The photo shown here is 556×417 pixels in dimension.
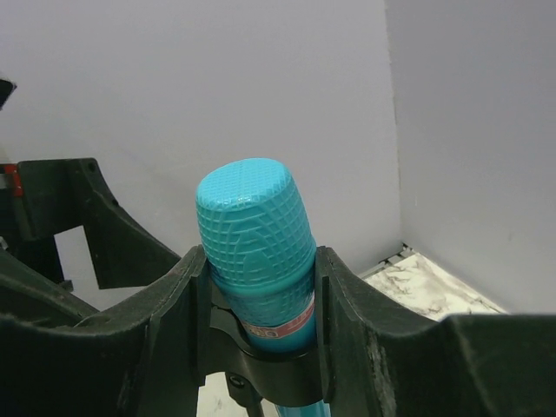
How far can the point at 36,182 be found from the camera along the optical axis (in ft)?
0.705

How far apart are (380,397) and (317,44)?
0.489m

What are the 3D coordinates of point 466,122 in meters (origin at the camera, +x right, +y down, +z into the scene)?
(0.247, -0.117, 0.448)

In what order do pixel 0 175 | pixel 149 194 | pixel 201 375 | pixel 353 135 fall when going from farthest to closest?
pixel 353 135
pixel 149 194
pixel 0 175
pixel 201 375

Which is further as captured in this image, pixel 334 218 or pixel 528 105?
pixel 334 218

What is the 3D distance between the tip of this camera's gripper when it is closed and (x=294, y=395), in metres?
0.068

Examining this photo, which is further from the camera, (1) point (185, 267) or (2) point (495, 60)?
(2) point (495, 60)

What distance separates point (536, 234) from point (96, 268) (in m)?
0.483

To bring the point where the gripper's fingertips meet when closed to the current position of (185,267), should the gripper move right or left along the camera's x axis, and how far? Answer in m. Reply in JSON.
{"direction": "left", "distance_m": 0.026}

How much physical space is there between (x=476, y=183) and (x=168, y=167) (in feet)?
1.402

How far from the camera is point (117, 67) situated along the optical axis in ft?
1.288

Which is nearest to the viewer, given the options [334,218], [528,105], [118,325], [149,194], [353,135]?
[118,325]

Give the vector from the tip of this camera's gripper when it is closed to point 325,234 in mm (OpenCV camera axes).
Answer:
(87, 25, 469)

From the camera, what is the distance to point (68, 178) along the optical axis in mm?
242

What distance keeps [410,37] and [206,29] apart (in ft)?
0.926

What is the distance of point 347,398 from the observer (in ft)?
0.270

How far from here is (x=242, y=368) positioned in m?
0.170

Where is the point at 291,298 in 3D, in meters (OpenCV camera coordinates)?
(0.004, 0.033, 0.129)

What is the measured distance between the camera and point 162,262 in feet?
0.812

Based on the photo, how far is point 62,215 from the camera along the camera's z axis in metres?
0.233

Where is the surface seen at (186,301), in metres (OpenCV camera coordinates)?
(-0.026, 0.025, 0.095)

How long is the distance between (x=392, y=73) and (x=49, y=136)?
0.485 metres

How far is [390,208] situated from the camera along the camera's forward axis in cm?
65.4

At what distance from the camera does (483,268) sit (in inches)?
20.59

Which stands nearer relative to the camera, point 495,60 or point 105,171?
point 495,60

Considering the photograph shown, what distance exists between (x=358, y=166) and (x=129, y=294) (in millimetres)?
418

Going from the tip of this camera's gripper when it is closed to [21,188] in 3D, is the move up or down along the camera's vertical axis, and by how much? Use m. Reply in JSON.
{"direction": "up", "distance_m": 0.033}
